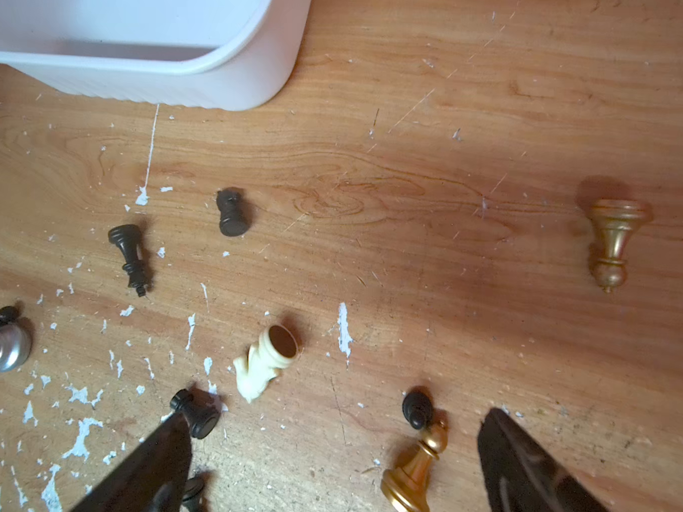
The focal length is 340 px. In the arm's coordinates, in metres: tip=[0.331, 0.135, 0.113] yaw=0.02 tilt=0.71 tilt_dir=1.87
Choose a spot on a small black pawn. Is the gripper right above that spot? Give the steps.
Small black pawn: pixel (416, 408)
Going straight down, the gripper lands at: (381, 373)
Error right in the picture ≈ 0.019 m
Error up in the picture ≈ -0.014 m
Picture right, in the arm's axes = (cos(yaw), sin(yaw)) = (cos(0.02), sin(0.02)) = (1.000, 0.020)
Picture up, in the arm's axes = (-sin(yaw), cos(yaw)) = (-0.020, 1.000)
Move = error right × picture right + error up × picture up = 0.019 × (1.000, 0.020) + (-0.014) × (-0.020, 1.000) = (0.019, -0.014) m
New position = tip + move = (0.331, 0.135) + (0.019, -0.014) = (0.350, 0.121) m
Length of the move = √(0.019² + (-0.014)²) = 0.024 m
Lined up (within 0.02 m)? 0.024 ≥ 0.02, so no
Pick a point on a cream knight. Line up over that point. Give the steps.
Cream knight: pixel (265, 363)
Going straight down, the gripper lands at: (381, 373)
Error right in the picture ≈ -0.063 m
Error up in the picture ≈ 0.004 m
Picture right, in the arm's axes = (cos(yaw), sin(yaw)) = (cos(0.02), sin(0.02)) = (1.000, 0.020)
Picture up, in the arm's axes = (-sin(yaw), cos(yaw)) = (-0.020, 1.000)
Move = error right × picture right + error up × picture up = -0.063 × (1.000, 0.020) + 0.004 × (-0.020, 1.000) = (-0.063, 0.003) m
New position = tip + move = (0.331, 0.135) + (-0.063, 0.003) = (0.268, 0.138) m
Length of the move = √((-0.063)² + 0.003²) = 0.063 m
Lined up already (within 0.02 m)? 0.063 ≥ 0.02, so no
